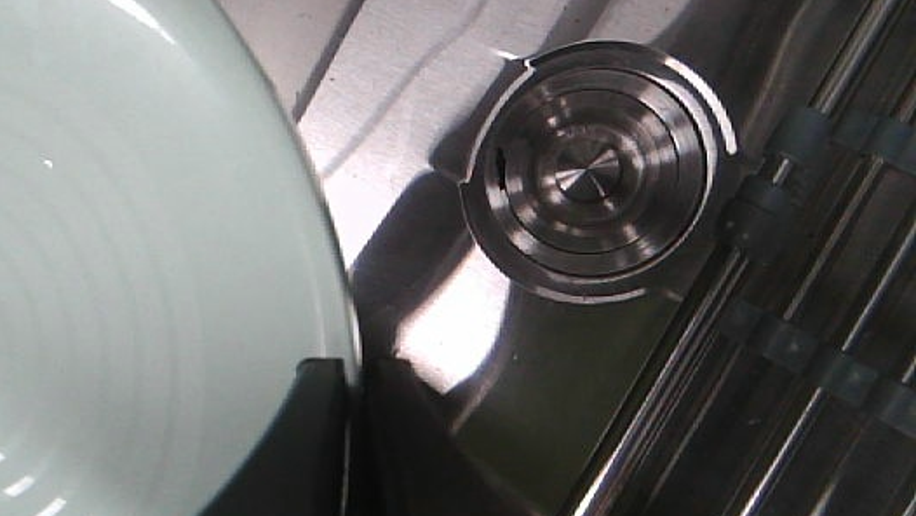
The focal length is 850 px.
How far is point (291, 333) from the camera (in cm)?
12.8
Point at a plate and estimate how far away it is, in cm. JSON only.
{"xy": [74, 276], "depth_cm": 15.4}
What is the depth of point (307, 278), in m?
0.122
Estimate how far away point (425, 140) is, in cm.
48.4
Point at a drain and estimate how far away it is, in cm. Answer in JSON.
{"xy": [596, 156], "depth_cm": 44.3}
